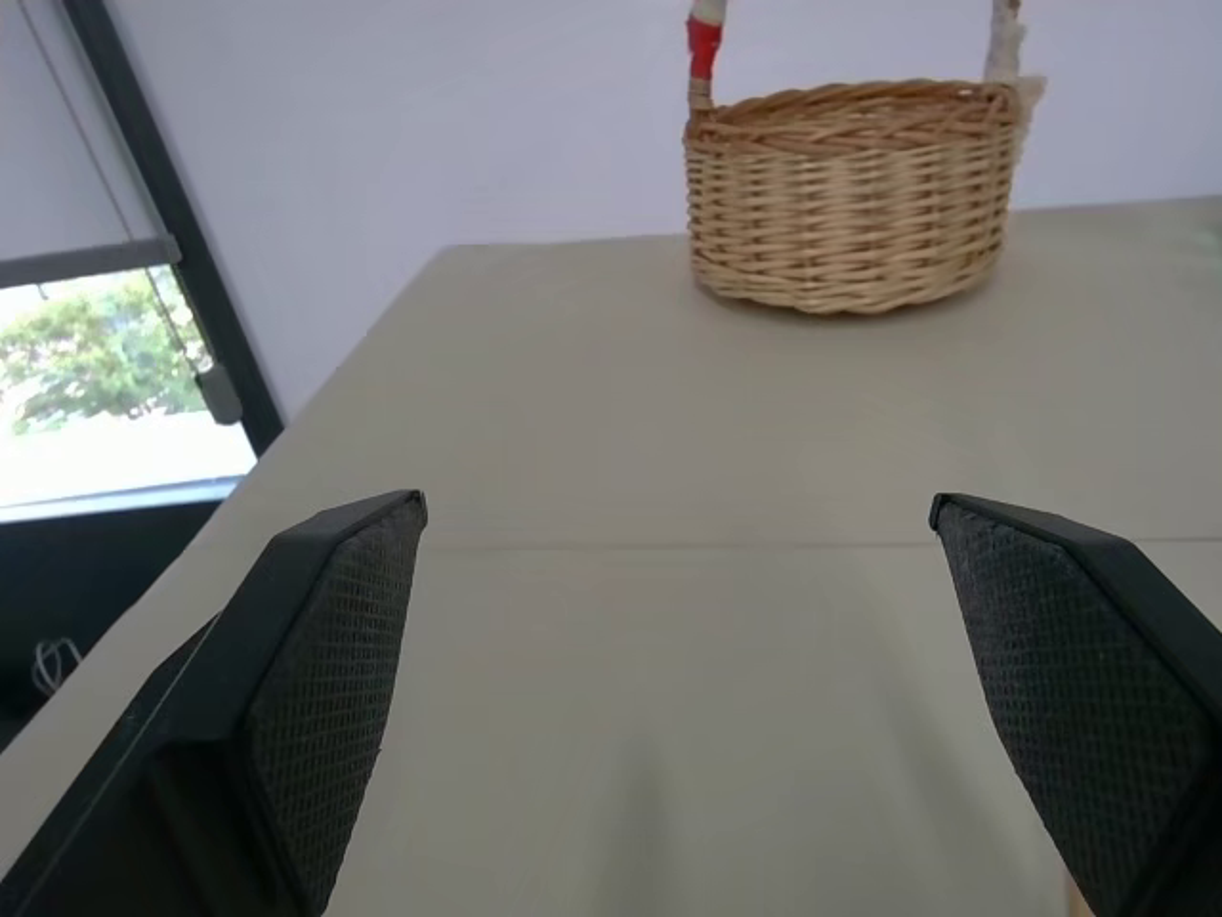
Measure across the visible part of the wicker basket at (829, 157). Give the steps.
True size ≈ 19.0 cm
Edge pixels: (684, 157), (1018, 157)
Apparent size = 1018 − 684 = 334 px
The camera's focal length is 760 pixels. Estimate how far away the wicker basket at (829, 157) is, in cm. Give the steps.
Depth = focal length × true size ÷ apparent size = 760 × 19.0 ÷ 334 = 43.2 cm
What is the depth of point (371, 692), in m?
0.08
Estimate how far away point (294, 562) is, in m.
0.07
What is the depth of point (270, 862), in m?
0.06
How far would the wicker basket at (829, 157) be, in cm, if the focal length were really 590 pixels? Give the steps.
Depth = focal length × true size ÷ apparent size = 590 × 19.0 ÷ 334 = 33.6 cm
